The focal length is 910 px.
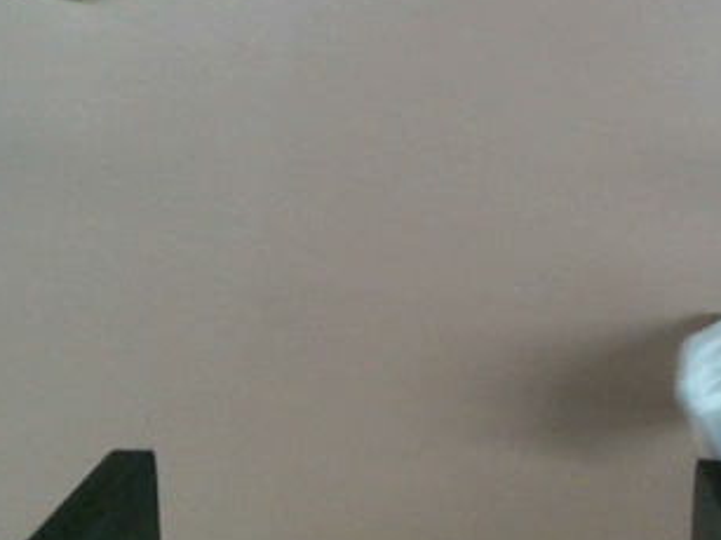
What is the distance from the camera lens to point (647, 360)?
61.1 cm

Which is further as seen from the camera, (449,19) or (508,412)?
(508,412)

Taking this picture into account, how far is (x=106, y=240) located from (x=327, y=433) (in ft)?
0.653

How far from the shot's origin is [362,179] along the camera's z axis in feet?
1.978

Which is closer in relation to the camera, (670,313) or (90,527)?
(90,527)

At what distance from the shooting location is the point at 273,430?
26.02 inches

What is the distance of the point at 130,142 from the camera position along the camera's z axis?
61.7cm

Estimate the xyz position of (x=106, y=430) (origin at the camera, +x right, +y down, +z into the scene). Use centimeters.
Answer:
(-17.3, 10.9, 67.7)

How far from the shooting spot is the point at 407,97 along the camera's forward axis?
584mm

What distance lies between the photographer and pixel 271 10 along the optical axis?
0.580 m

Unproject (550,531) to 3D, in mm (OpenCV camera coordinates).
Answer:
(136, 184, 655)

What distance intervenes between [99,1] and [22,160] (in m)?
0.119

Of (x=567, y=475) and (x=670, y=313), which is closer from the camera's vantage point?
(x=670, y=313)

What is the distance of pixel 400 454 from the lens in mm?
654

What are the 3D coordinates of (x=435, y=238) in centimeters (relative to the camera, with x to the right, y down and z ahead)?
(5.1, -2.2, 60.7)

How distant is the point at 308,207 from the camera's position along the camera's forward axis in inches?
24.13

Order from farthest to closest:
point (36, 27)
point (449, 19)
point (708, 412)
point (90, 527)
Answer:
point (36, 27)
point (449, 19)
point (708, 412)
point (90, 527)

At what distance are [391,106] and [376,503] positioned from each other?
28.0cm

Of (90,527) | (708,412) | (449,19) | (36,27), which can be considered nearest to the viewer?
(90,527)

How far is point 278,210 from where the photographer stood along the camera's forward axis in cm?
61.6

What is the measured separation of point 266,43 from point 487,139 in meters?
0.155

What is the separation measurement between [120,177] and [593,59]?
0.320 meters

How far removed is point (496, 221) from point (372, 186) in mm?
85
